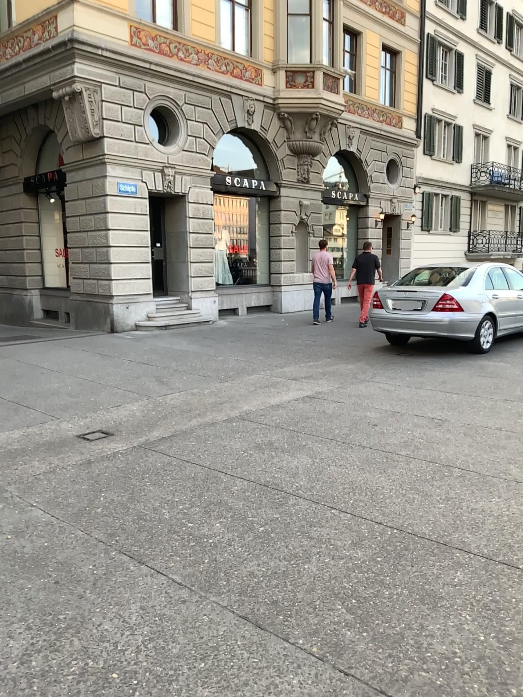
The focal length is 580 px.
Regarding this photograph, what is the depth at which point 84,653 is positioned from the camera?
2217 mm

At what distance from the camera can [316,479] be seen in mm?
3916

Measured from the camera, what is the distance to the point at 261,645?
2.23 m

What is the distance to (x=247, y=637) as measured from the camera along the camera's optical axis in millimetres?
2279

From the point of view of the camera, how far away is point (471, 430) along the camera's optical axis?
4832 mm

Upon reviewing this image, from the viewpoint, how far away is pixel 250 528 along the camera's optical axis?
10.5 feet

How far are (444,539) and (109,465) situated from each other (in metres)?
2.39

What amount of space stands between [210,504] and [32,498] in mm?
1143

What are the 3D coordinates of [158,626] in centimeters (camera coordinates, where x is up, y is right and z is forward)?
(-114, -42, 236)

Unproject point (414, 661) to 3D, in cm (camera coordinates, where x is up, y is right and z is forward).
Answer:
(-115, 55, 212)

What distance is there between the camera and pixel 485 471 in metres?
3.94

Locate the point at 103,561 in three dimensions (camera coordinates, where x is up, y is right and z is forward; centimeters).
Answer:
(-107, -79, 289)

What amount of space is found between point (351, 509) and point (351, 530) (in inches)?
11.1

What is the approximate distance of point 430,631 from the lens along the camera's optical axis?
2.29 metres

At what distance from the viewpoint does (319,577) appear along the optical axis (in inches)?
106
